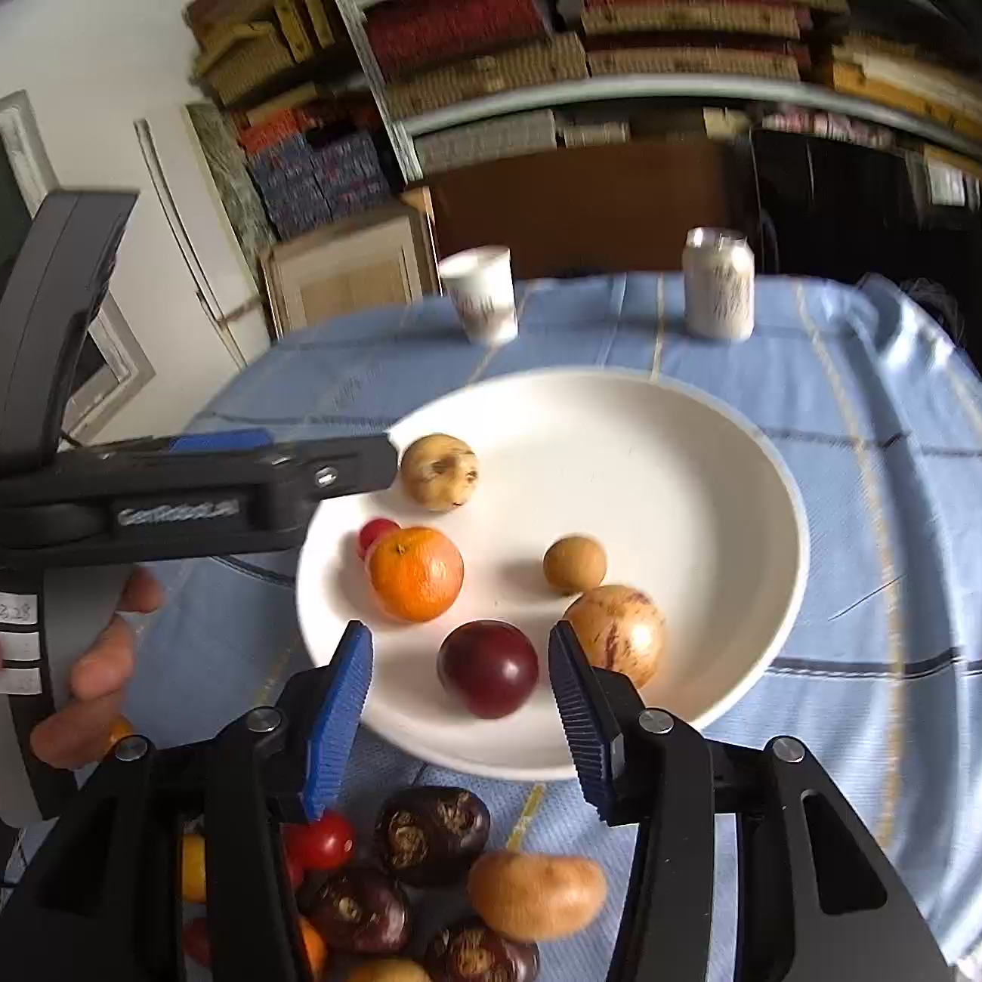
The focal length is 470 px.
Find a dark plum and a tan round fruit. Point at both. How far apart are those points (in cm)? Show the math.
Dark plum: pixel (488, 669), depth ≈ 16.1 cm
Tan round fruit: pixel (439, 470), depth ≈ 25.1 cm
Difference in the image plane ≈ 8.2 cm
Depth difference = 25.1 - 16.1 = 9.0 cm
Distance = √(difference in the image plane² + depth difference²) = √(8.2² + 9.0²) = 12.2 cm
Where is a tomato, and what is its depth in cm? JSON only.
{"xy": [328, 839], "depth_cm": 14.6}
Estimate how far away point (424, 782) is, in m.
0.176
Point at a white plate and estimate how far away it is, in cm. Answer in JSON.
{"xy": [709, 454], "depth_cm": 23.7}
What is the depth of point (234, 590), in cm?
29.6
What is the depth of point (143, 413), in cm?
113.2
